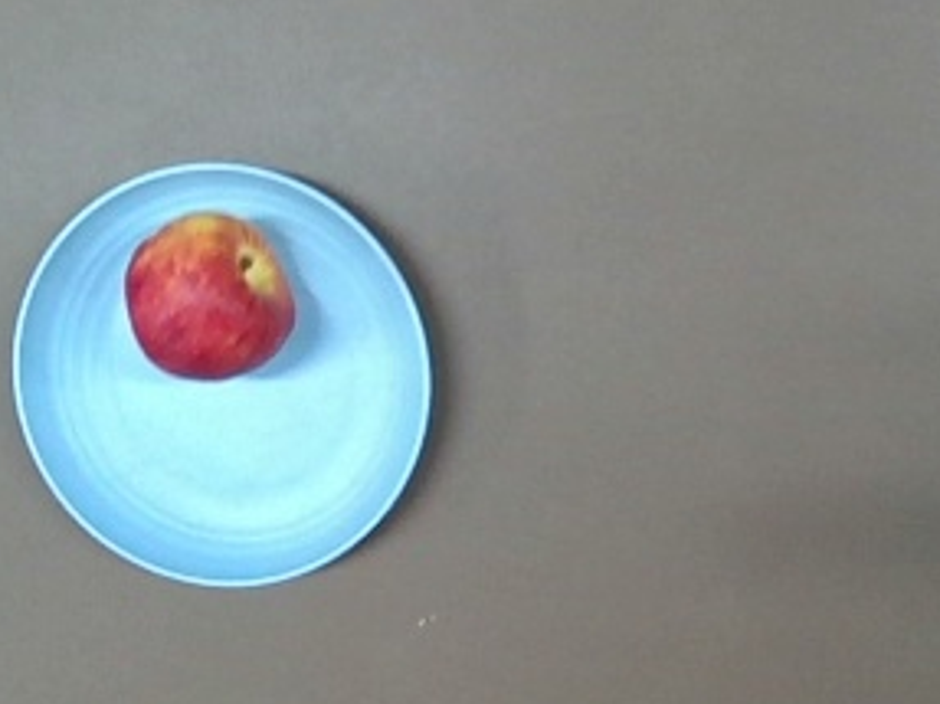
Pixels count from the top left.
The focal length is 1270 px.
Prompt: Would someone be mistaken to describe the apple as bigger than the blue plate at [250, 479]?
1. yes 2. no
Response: 1

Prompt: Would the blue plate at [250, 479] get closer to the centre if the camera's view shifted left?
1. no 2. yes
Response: 2

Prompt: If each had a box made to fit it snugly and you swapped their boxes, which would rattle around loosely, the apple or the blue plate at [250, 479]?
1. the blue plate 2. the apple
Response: 2

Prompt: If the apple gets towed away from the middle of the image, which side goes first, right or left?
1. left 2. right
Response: 1

